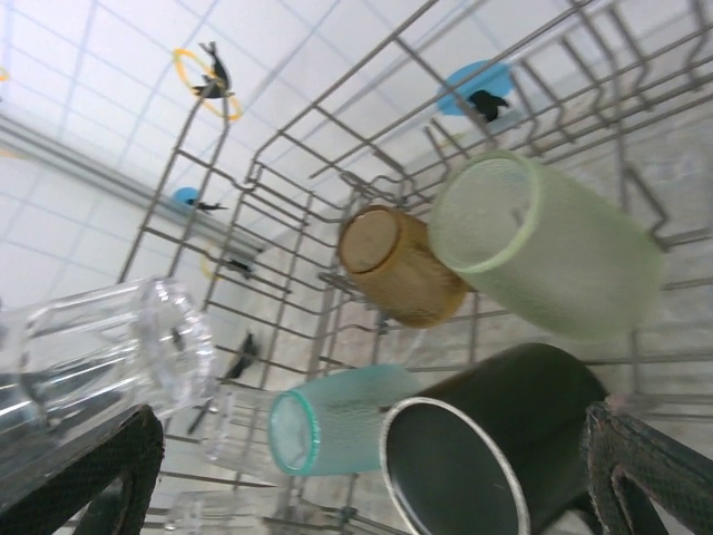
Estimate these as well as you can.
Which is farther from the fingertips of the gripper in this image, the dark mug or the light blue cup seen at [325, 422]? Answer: the light blue cup
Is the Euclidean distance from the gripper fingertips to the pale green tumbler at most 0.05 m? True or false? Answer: false
